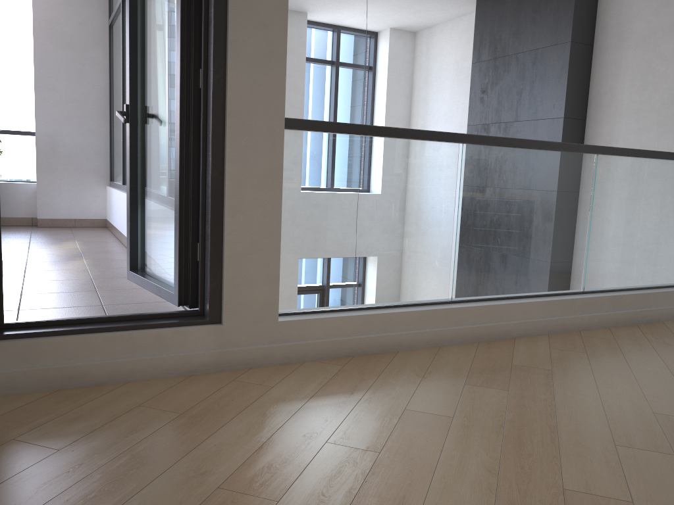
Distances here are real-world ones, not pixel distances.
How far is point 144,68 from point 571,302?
2.70m

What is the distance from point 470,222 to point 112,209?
4.66 m

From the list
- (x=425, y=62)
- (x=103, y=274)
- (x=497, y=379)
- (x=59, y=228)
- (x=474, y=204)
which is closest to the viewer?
(x=497, y=379)

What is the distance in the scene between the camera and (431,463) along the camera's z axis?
5.84 ft

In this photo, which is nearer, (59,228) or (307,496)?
(307,496)

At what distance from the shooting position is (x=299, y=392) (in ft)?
7.55

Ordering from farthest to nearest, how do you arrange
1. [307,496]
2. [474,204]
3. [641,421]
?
[474,204]
[641,421]
[307,496]

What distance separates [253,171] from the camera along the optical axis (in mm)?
2462

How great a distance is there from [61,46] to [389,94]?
437 centimetres

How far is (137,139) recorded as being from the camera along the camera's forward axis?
307 centimetres

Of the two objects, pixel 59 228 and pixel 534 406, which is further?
pixel 59 228

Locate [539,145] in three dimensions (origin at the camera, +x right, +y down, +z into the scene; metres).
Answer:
(1.13, -0.59, 3.25)

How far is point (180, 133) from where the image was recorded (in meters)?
2.50

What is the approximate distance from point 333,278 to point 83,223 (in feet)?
17.0

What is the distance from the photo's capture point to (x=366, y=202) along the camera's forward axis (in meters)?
2.83

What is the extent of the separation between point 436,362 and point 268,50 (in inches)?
62.6

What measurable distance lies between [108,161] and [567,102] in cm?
520

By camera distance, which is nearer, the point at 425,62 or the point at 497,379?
the point at 497,379

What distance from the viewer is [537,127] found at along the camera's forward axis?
6140 mm

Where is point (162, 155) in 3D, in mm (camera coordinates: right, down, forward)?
(-836, -466, 2802)

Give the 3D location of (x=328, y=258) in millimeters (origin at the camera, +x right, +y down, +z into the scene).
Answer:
(-39, 30, 2783)

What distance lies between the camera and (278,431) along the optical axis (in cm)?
195

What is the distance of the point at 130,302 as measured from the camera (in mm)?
3276
